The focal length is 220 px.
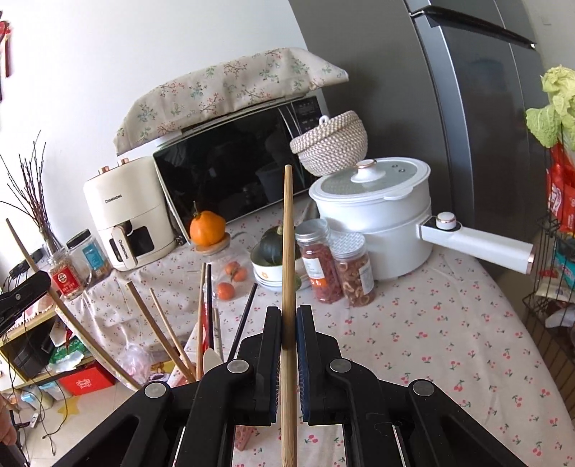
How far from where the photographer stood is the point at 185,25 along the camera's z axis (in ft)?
2.27

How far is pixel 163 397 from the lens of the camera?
0.200 ft

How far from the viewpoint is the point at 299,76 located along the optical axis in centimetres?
58.1

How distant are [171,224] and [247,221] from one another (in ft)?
0.78

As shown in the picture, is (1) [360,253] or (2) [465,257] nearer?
(1) [360,253]

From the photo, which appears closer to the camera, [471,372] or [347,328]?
[471,372]

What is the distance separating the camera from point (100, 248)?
0.67m

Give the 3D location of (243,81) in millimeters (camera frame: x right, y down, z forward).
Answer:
(-111, -393, 554)

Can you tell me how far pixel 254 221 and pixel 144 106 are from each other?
1.426ft

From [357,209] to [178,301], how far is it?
1.910 ft

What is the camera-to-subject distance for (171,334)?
0.31 metres

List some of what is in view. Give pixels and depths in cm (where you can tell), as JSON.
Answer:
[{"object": "cherry-print tablecloth", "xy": [431, 341], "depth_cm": 32.9}, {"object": "long handle", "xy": [485, 244], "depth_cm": 31.3}, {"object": "squash", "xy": [273, 259], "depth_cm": 54.1}, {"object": "utensils", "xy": [200, 324]}]

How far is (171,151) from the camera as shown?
57.0cm

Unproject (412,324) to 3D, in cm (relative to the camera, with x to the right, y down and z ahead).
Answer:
(19.6, 13.2, 37.3)

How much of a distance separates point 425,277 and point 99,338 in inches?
36.68

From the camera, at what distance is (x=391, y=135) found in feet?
2.30

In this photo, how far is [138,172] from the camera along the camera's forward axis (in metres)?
0.63

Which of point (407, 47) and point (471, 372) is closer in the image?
point (471, 372)
